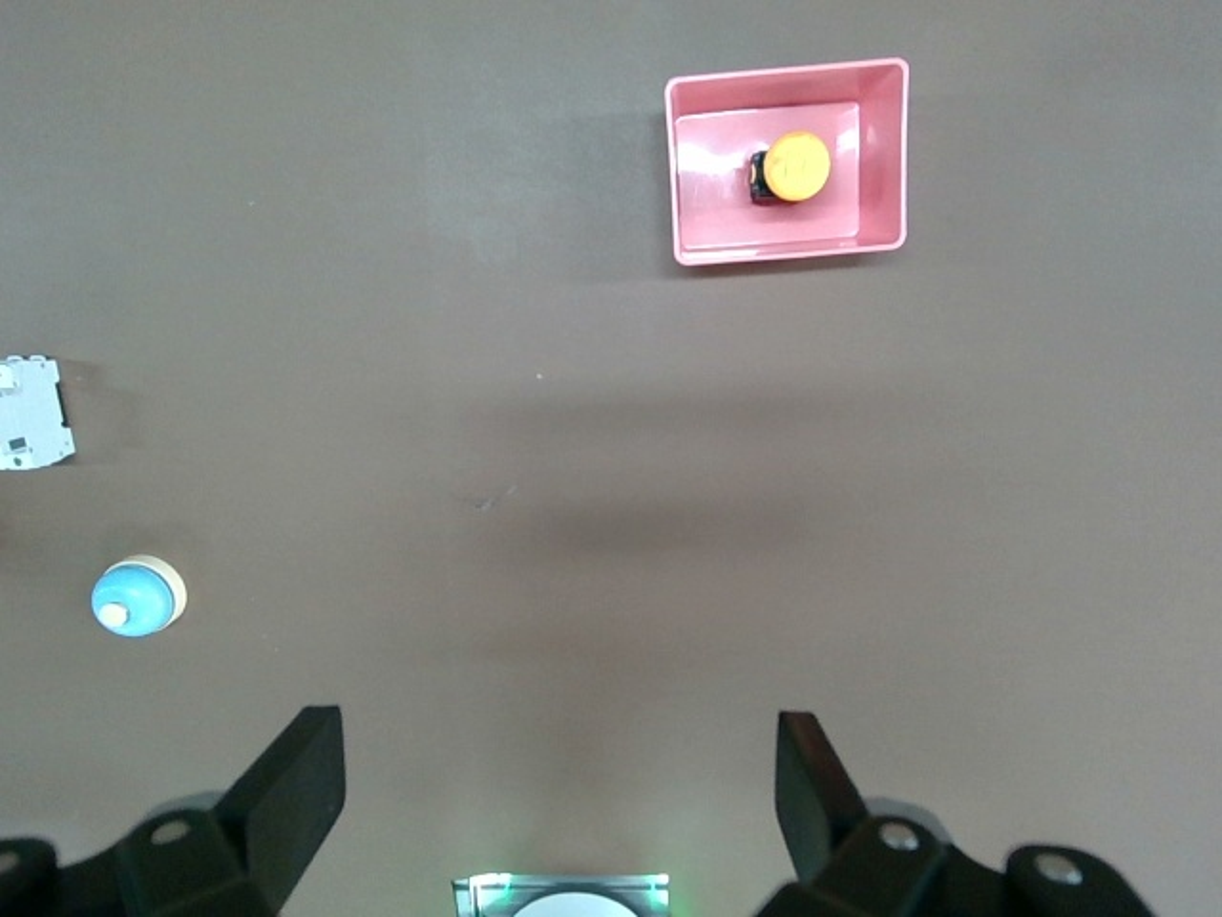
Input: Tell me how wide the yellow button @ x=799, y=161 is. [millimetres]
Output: roughly 39mm
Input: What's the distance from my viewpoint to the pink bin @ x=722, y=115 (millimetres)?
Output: roughly 505mm
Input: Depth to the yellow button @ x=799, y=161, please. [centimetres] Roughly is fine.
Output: roughly 44cm
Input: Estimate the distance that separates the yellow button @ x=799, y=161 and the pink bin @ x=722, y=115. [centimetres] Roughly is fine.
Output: roughly 10cm
